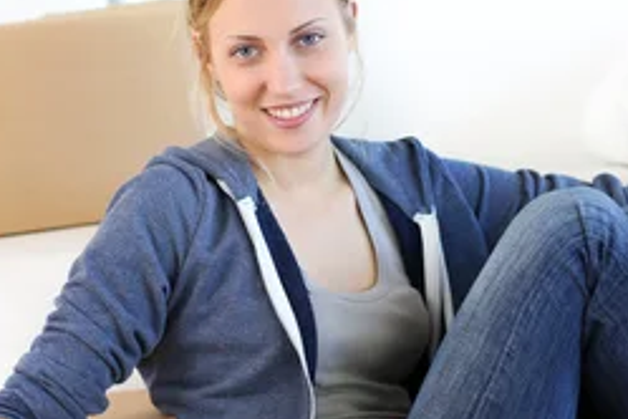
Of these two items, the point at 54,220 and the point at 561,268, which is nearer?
the point at 561,268

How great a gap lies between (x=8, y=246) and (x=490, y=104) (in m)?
0.71

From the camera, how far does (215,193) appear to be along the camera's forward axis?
5.53ft

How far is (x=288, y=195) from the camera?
1.78 metres

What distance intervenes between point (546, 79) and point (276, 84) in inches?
37.4

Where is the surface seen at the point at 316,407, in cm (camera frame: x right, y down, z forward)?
(0, 18, 171)

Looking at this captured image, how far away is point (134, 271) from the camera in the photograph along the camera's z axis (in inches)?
62.8

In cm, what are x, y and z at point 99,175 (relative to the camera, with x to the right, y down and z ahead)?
(-26, -4, 232)

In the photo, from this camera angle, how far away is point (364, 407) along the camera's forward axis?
1729 mm

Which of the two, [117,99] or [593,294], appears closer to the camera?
[593,294]

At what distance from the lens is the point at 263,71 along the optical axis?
171 centimetres

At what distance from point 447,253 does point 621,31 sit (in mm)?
891

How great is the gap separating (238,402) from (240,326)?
0.21 ft

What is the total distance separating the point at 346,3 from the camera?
5.94ft

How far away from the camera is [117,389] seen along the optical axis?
6.56 ft

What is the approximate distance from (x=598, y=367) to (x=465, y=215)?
0.89ft

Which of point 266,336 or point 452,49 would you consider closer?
point 266,336

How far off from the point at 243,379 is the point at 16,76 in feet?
2.54

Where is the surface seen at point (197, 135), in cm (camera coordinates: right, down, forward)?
(-14, -9, 231)

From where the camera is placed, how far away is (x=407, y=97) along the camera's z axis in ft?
8.38

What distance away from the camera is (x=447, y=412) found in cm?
157
